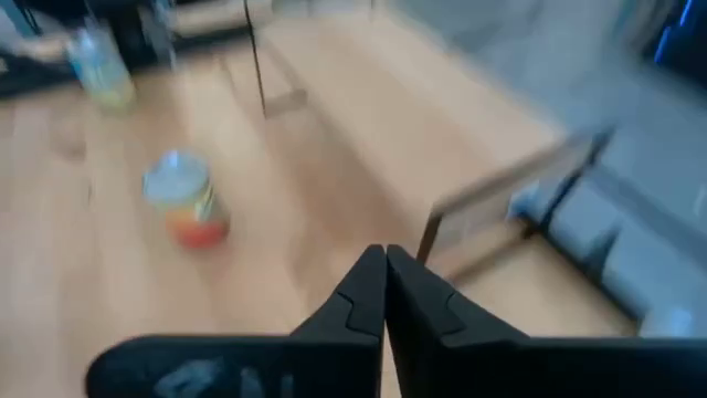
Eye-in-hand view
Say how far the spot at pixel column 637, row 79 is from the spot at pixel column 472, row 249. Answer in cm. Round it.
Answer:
232 cm
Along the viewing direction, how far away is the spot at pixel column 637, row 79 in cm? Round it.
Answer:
204 cm
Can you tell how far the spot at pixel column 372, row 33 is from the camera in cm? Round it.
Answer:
47 cm
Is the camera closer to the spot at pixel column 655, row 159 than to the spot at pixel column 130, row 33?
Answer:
no
